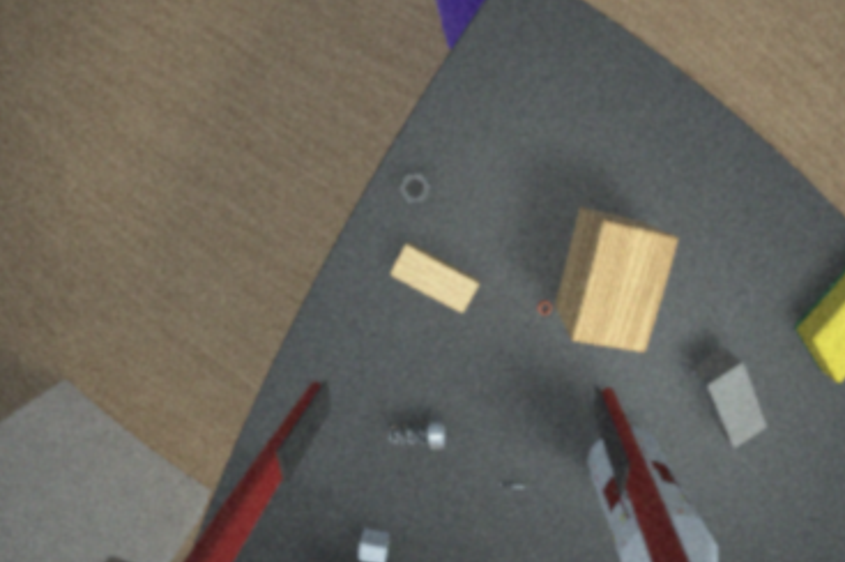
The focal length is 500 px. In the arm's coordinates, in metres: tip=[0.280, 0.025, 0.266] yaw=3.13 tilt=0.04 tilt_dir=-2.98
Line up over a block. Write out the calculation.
Block: pixel (436, 277)
Where the gripper would land: (468, 245)
Error right in the image ≈ -0.023 m
Error up in the image ≈ -0.019 m
Image right, in the arm's axes = (cos(yaw), sin(yaw)) = (cos(3.13), sin(3.13)) = (-1.000, 0.012)
Image up, in the arm's axes = (-sin(yaw), cos(yaw)) = (-0.012, -1.000)
Move = error right × image right + error up × image up = -0.023 × (-1.000, 0.012) + (-0.019) × (-0.012, -1.000) = (0.023, 0.019) m
Goal = tip + move = (0.280, 0.025) + (0.023, 0.019) = (0.303, 0.044) m
Length of the move = √(0.023² + 0.019²) = 0.030 m
Already lined up (within 0.02 m)? 0.030 ≥ 0.02, so no
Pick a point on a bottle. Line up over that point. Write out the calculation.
Bottle: pixel (627, 528)
Where the gripper would land: (468, 245)
Error right in the image ≈ 0.106 m
Error up in the image ≈ -0.175 m
Image right, in the arm's axes = (cos(yaw), sin(yaw)) = (cos(3.13), sin(3.13)) = (-1.000, 0.012)
Image up, in the arm's axes = (-sin(yaw), cos(yaw)) = (-0.012, -1.000)
Move = error right × image right + error up × image up = 0.106 × (-1.000, 0.012) + (-0.175) × (-0.012, -1.000) = (-0.104, 0.176) m
Goal = tip + move = (0.280, 0.025) + (-0.104, 0.176) = (0.176, 0.201) m
Length of the move = √((-0.104)² + 0.176²) = 0.204 m
Already lined up (within 0.02 m)? 0.204 ≥ 0.02, so no
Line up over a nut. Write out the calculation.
Nut: pixel (408, 194)
Where the gripper would land: (468, 245)
Error right in the image ≈ -0.041 m
Error up in the image ≈ 0.039 m
Image right, in the arm's axes = (cos(yaw), sin(yaw)) = (cos(3.13), sin(3.13)) = (-1.000, 0.012)
Image up, in the arm's axes = (-sin(yaw), cos(yaw)) = (-0.012, -1.000)
Move = error right × image right + error up × image up = -0.041 × (-1.000, 0.012) + 0.039 × (-0.012, -1.000) = (0.041, -0.039) m
Goal = tip + move = (0.280, 0.025) + (0.041, -0.039) = (0.321, -0.014) m
Length of the move = √(0.041² + (-0.039)²) = 0.057 m
Already lined up (within 0.02 m)? 0.057 ≥ 0.02, so no
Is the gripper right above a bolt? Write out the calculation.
Bolt: pixel (420, 434)
Where the gripper would land: (468, 245)
Error right in the image ≈ -0.039 m
Error up in the image ≈ -0.147 m
Image right, in the arm's axes = (cos(yaw), sin(yaw)) = (cos(3.13), sin(3.13)) = (-1.000, 0.012)
Image up, in the arm's axes = (-sin(yaw), cos(yaw)) = (-0.012, -1.000)
Move = error right × image right + error up × image up = -0.039 × (-1.000, 0.012) + (-0.147) × (-0.012, -1.000) = (0.041, 0.147) m
Goal = tip + move = (0.280, 0.025) + (0.041, 0.147) = (0.321, 0.172) m
Length of the move = √(0.041² + 0.147²) = 0.153 m
Lined up (within 0.02 m)? 0.153 ≥ 0.02, so no
